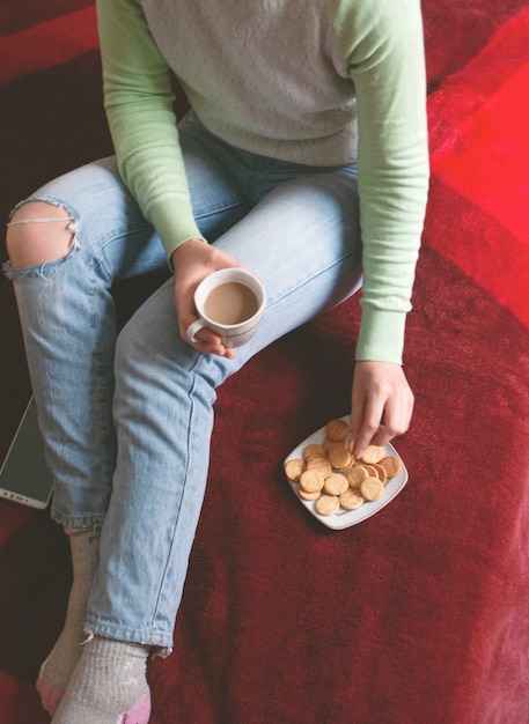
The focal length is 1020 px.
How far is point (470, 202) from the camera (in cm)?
161.3
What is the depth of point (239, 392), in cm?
150.5
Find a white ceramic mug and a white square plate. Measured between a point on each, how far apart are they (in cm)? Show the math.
White ceramic mug: pixel (228, 307), depth ≈ 122.0 cm
White square plate: pixel (367, 505), depth ≈ 139.7 cm
Difference in the image plane ≈ 32.1 cm
Depth difference = 139.7 − 122.0 = 17.7 cm
Total distance = √(difference in the image plane² + depth difference²) = √(32.1² + 17.7²) = 36.7 cm
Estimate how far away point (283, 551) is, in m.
1.40
